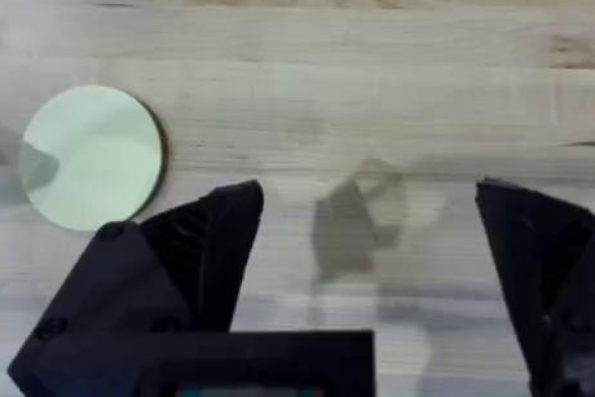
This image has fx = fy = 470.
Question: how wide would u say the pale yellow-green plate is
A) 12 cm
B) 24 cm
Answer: A

